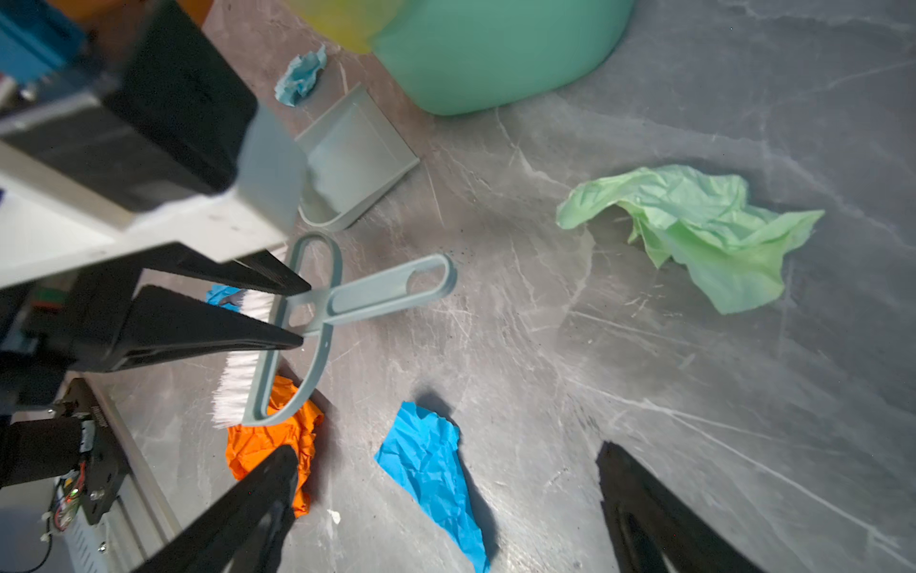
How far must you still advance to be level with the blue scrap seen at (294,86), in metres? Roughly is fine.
About 0.36m along the axis.
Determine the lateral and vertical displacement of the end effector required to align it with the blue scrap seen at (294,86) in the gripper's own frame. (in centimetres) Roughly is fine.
It's 17cm left and 10cm up.
